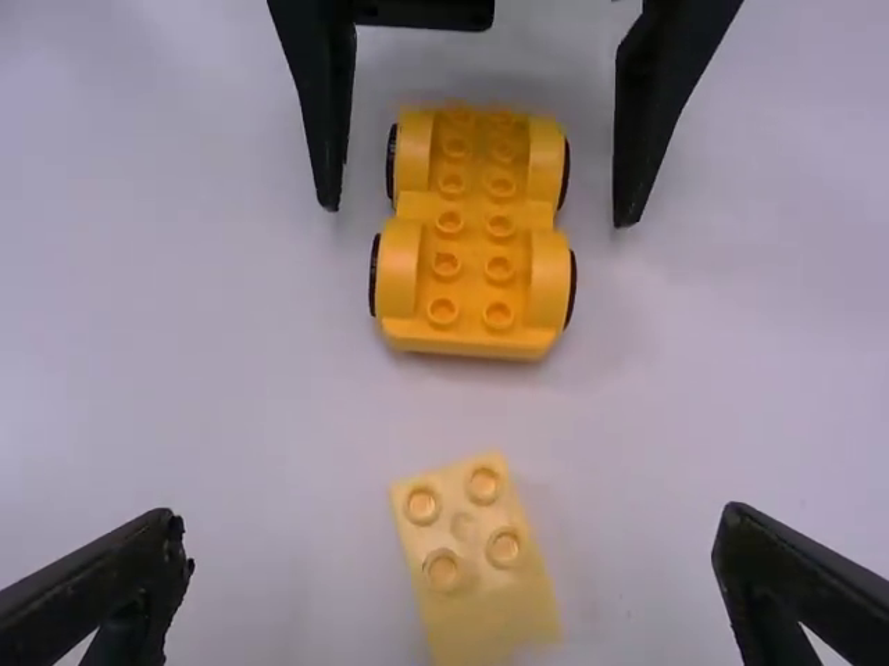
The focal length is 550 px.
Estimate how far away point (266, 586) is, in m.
0.14
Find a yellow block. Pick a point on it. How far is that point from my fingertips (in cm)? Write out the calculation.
Where the fingertips would meet: pixel (450, 538), depth ≈ 9.5 cm
Yellow block: pixel (482, 588), depth ≈ 12.6 cm
Forward = object depth - fingertip depth = 12.6 - 9.5 = 3.1 cm
Right of the fingertips ≈ 0.8 cm
Down from the fingertips ≈ 2.3 cm
Total distance = √(forward² + right² + down²) = √(3.1² + 0.8² + 2.3²) = 3.9 cm
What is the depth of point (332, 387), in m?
0.17
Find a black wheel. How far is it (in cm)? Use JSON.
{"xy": [375, 249], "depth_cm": 16.0}
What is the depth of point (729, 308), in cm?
18.8
